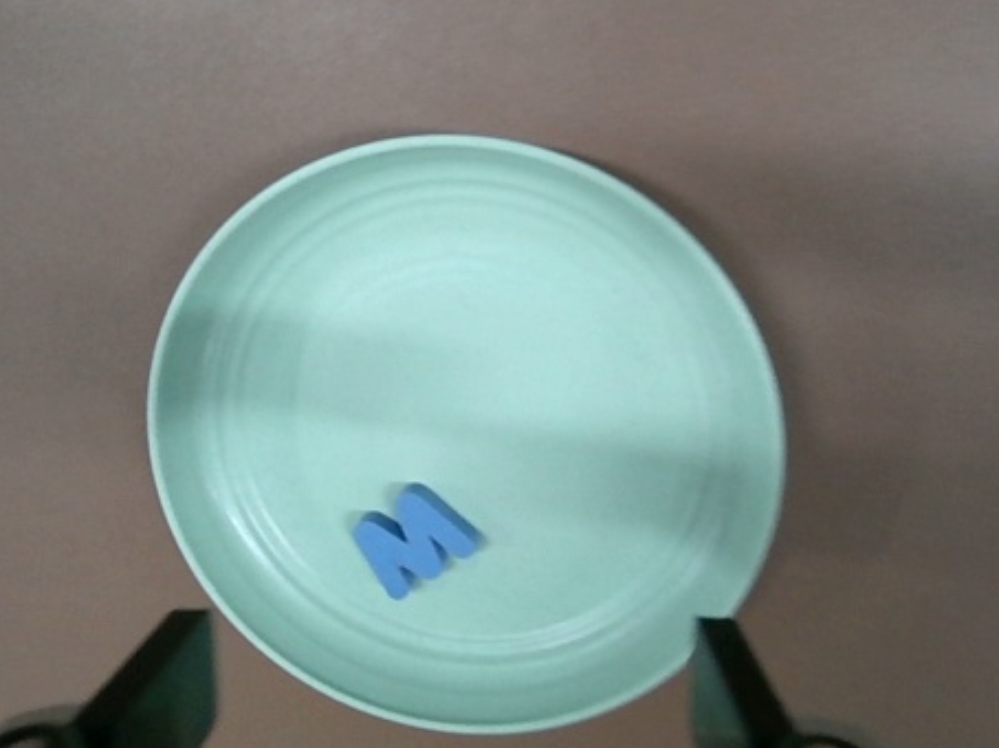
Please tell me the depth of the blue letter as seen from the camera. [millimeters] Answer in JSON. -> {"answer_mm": 293}
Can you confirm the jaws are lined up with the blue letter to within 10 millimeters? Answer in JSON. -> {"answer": false}
